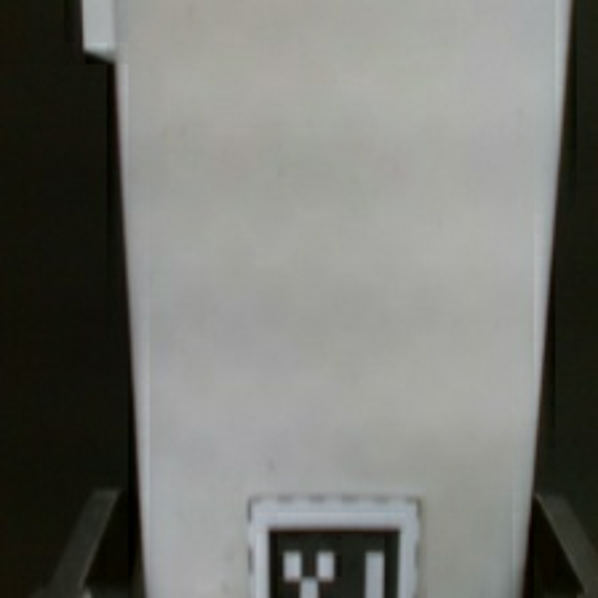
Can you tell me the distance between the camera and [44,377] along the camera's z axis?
0.234 metres

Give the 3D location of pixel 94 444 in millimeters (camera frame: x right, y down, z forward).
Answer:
(-118, 48, 240)

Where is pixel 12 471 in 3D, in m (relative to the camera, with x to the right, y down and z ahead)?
(-0.166, 0.057, 0.240)

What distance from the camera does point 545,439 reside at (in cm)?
24.4

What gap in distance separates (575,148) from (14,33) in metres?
0.295

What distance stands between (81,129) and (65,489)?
116mm

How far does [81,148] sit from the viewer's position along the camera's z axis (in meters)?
0.221

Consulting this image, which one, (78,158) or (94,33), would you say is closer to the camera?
(94,33)

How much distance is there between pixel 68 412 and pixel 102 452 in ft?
0.074

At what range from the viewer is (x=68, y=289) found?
22.9cm

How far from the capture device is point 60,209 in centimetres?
22.4

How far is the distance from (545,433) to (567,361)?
0.085 feet

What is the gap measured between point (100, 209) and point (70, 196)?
15 millimetres

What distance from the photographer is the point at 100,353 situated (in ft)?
0.768

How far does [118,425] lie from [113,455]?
0.035 feet

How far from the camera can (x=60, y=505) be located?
24.4 cm

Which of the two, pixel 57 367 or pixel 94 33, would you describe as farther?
pixel 57 367

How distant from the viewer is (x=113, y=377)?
0.236 m

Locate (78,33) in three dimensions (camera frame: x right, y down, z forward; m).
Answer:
(-0.114, -0.075, 0.215)

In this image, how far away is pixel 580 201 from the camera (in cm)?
23.1
